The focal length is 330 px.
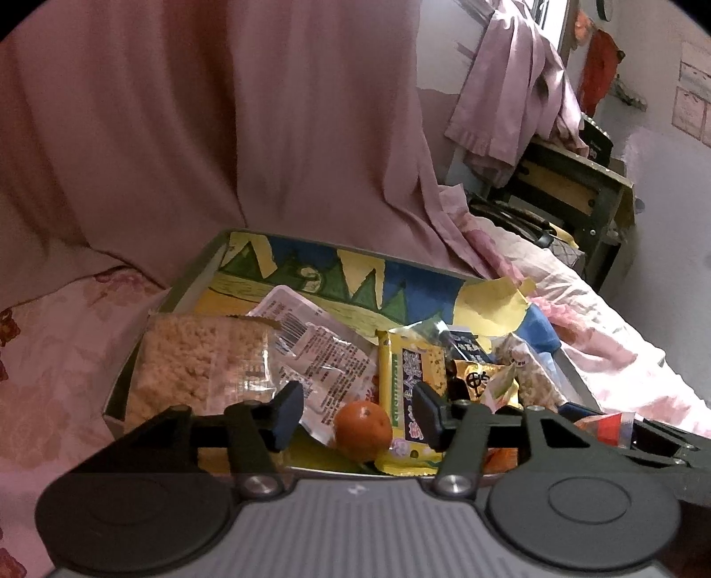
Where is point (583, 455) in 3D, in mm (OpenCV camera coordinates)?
(55, 35, 60)

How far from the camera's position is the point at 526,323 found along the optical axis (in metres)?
0.338

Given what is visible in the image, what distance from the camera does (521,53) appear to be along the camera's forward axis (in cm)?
52.9

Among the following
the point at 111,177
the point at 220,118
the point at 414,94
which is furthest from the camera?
the point at 414,94

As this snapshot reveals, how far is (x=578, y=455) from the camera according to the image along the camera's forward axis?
0.197 ft

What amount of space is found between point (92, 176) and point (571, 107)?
94.4cm

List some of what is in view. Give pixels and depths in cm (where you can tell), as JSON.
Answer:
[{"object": "shallow box", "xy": [191, 276], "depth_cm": 25.5}, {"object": "rice-crisp pack", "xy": [196, 360], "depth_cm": 14.4}, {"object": "small orange", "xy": [363, 429], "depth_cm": 16.2}, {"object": "clear printed packet", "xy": [320, 347]}, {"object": "yellow bar", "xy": [413, 383]}]

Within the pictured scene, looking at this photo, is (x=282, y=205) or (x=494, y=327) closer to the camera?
(x=494, y=327)

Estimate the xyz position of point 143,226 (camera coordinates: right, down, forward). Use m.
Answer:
(-0.236, -0.091, 0.300)

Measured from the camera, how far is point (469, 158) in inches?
28.61

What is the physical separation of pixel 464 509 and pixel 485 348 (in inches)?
11.29

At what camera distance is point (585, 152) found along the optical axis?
2.063 ft

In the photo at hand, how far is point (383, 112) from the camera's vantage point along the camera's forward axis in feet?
1.303

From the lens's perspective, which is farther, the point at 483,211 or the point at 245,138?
the point at 483,211

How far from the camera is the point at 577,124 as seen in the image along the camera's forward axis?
0.581 metres

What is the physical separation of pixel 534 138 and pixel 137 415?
0.930 m

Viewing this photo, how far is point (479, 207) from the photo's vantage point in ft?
2.022

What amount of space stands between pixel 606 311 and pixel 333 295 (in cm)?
39.4
